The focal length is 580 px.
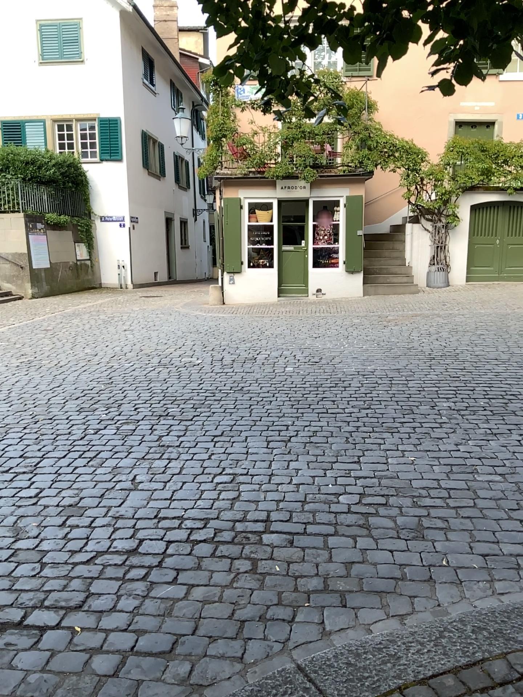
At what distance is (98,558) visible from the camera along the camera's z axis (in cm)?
292

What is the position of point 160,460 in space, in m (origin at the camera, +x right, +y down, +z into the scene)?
(-0.74, 0.82, 4.20)

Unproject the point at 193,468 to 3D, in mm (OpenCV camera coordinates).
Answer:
(-482, 850, 4035)

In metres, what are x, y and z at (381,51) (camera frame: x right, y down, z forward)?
(0.56, -1.40, 2.74)

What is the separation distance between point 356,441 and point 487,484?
107 cm

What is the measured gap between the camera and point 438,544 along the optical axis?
300cm

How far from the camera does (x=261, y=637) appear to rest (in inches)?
91.0

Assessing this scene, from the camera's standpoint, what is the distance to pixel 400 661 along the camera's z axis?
6.66 ft

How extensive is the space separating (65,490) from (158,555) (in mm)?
1097

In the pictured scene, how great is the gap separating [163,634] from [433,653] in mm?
1050

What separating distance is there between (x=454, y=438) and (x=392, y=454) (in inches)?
23.6

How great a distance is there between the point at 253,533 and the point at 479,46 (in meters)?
2.67

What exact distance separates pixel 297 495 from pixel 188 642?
1415mm

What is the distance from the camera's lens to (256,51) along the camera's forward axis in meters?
2.89

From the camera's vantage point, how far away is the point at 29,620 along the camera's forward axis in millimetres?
2455

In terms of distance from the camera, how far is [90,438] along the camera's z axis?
4691mm

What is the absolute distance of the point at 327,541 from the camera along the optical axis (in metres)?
3.06

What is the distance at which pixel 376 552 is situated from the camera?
2.94 m
